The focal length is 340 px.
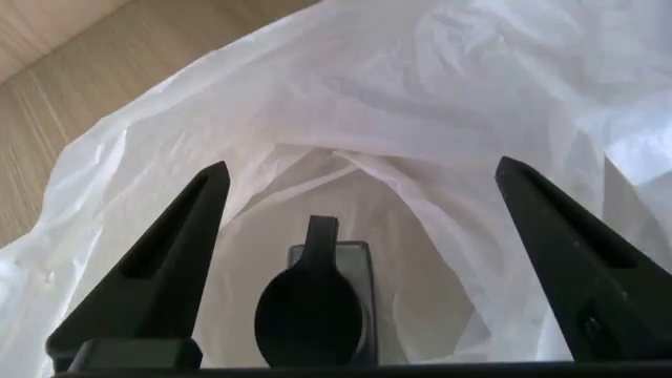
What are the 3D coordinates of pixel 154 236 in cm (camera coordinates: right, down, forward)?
(-4.6, 1.3, 8.6)

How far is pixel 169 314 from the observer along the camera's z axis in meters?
0.077

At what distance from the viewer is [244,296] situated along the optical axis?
20.3cm

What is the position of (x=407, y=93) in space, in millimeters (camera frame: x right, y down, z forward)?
(54, -69, 252)

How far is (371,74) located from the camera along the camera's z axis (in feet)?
0.873

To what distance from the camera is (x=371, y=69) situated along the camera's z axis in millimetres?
269

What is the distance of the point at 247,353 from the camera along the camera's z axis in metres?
0.191

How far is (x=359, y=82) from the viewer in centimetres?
26.0

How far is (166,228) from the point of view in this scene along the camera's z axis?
0.295ft

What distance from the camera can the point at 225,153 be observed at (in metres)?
0.257

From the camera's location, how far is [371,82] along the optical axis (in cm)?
25.8

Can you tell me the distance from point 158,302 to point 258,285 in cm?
14.0

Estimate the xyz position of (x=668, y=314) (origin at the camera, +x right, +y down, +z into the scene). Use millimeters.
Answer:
(62, 24, 63)
